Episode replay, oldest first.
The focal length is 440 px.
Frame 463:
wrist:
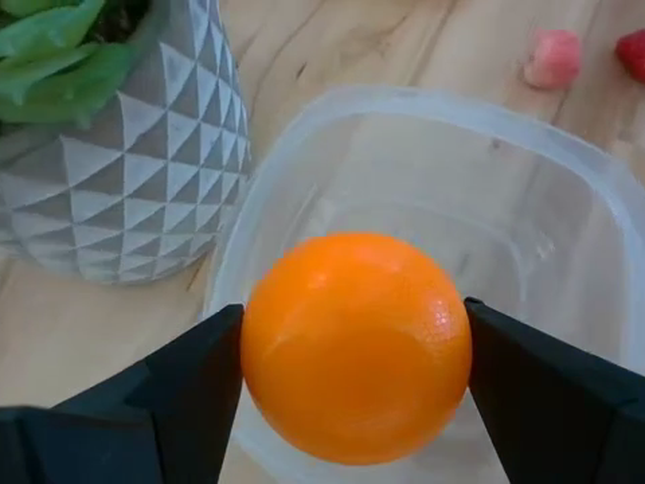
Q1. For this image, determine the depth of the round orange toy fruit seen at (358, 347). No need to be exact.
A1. 8 cm

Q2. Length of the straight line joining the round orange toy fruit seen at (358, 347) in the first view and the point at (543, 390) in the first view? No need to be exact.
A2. 3 cm

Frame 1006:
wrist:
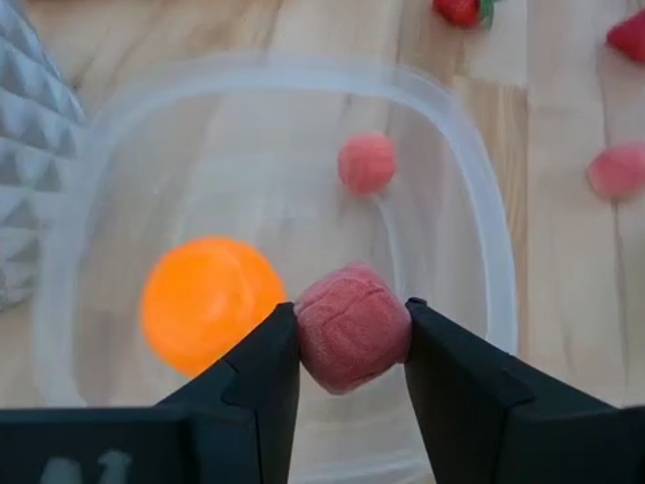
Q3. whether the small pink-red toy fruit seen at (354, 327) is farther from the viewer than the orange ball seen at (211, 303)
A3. no

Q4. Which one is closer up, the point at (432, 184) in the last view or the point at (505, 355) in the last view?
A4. the point at (505, 355) in the last view

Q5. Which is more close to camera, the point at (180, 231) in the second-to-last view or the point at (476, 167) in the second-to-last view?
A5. the point at (180, 231) in the second-to-last view

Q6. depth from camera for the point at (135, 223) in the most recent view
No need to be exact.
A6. 21 cm

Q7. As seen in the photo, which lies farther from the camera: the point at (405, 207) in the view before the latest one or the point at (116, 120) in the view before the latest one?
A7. the point at (405, 207) in the view before the latest one

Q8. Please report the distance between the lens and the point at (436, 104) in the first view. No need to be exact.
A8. 25 cm

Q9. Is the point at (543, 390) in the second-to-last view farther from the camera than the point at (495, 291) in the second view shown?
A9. no

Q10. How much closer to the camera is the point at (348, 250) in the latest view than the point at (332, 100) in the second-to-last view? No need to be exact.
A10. 4 cm

